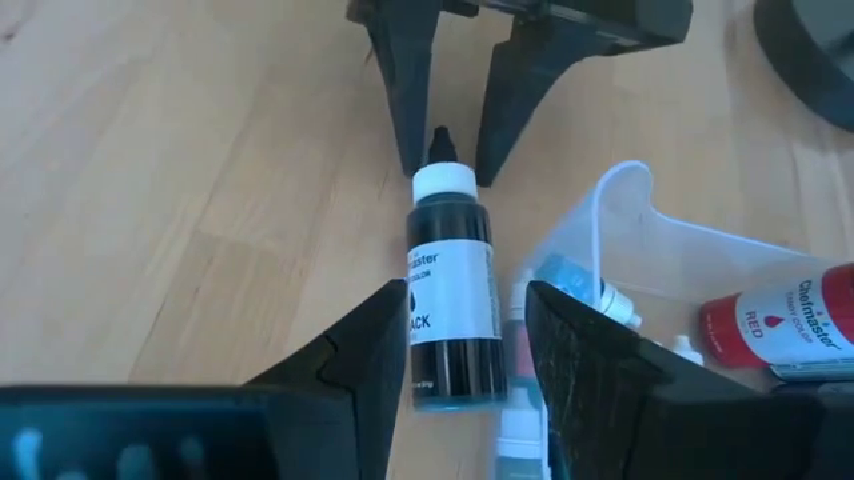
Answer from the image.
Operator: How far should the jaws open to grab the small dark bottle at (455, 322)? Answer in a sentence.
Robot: The small dark bottle at (455, 322) is approximately 3.1 centimetres in width.
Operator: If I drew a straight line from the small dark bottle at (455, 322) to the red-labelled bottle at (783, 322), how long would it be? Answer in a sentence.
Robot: A string stretched from the small dark bottle at (455, 322) to the red-labelled bottle at (783, 322) would measure 14.3 centimetres.
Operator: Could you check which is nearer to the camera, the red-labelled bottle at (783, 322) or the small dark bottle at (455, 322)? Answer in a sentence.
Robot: Of the small dark bottle at (455, 322) and the red-labelled bottle at (783, 322), the one nearer the lens is the small dark bottle.
